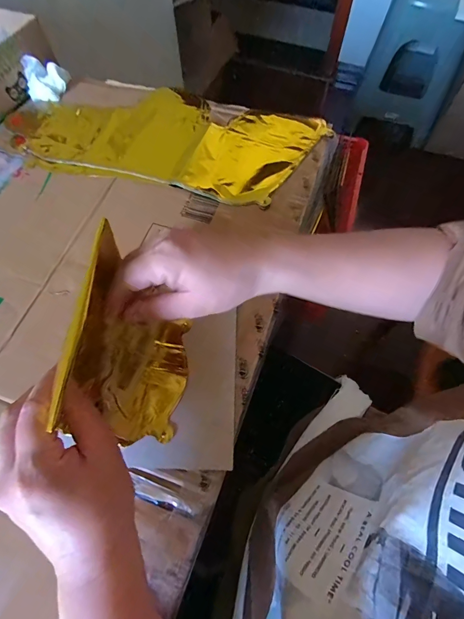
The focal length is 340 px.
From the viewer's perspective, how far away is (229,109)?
0.50 m

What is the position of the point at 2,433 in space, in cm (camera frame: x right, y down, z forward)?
(-14.0, 7.6, 20.5)

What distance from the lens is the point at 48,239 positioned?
0.39 meters

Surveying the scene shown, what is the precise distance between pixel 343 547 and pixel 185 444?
0.15m

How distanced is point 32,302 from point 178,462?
0.757 feet

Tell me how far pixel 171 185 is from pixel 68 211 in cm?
13.0

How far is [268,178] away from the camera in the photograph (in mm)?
435

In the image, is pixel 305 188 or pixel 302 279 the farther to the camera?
pixel 305 188

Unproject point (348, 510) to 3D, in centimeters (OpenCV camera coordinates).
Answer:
(10.1, 17.5, 29.3)

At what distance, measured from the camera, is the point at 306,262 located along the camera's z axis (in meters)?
0.27

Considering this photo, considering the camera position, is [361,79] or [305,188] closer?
[305,188]

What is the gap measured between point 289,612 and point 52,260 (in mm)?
398

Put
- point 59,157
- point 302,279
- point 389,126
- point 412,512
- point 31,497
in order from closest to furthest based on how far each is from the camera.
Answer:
point 31,497, point 412,512, point 302,279, point 59,157, point 389,126

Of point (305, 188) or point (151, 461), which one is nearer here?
point (151, 461)

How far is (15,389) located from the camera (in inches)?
12.60

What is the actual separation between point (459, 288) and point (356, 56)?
6.410 ft

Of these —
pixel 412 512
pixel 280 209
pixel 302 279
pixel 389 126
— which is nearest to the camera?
pixel 412 512

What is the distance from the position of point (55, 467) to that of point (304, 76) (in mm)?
2194

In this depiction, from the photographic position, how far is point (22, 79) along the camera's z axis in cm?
50.6

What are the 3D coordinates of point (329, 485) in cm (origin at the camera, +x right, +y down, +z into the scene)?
(9.5, 17.2, 33.0)

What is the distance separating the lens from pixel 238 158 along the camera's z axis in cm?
45.6

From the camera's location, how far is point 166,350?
33.5 centimetres

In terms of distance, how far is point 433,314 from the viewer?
0.29 meters
